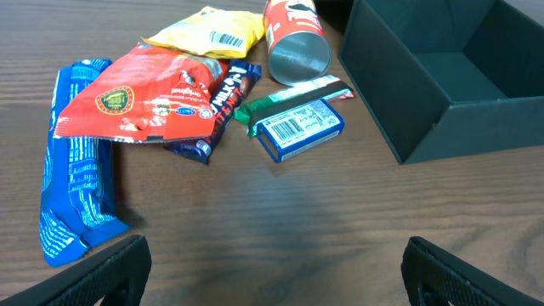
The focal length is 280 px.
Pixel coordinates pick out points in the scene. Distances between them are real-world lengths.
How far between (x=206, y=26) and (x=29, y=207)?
0.763 ft

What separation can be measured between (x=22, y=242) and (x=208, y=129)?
152 millimetres

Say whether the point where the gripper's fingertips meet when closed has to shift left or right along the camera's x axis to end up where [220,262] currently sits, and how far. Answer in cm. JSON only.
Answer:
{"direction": "left", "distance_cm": 3.8}

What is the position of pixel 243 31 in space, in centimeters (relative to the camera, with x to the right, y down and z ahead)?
(-3.4, -13.3, 30.1)

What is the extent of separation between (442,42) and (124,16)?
0.440 metres

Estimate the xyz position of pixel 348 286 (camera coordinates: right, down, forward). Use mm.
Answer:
(53, 95, 196)

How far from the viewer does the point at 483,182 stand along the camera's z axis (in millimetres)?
264

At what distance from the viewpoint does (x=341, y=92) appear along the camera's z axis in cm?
30.6

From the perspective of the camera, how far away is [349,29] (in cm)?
32.4

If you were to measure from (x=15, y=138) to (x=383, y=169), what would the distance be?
0.336m

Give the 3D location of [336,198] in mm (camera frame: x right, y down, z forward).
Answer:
(54, 39, 238)

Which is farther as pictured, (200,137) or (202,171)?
(202,171)

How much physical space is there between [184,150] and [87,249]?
0.325 feet

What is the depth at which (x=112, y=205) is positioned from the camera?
0.644 ft

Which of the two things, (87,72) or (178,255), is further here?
(87,72)

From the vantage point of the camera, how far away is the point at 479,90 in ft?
1.122

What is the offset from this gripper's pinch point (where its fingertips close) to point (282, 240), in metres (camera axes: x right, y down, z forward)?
(0.007, 0.033, 0.116)

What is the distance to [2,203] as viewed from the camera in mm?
208

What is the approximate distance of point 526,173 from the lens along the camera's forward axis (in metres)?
0.275

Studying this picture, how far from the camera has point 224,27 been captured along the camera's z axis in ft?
0.988

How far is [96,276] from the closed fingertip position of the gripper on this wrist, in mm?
51

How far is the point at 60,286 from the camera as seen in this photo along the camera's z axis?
6.0 cm

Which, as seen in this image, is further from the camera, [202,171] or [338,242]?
[202,171]

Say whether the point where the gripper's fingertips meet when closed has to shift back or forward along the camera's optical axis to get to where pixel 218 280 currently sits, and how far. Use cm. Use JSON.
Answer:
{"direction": "forward", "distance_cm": 9.5}

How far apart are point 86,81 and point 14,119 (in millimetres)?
87
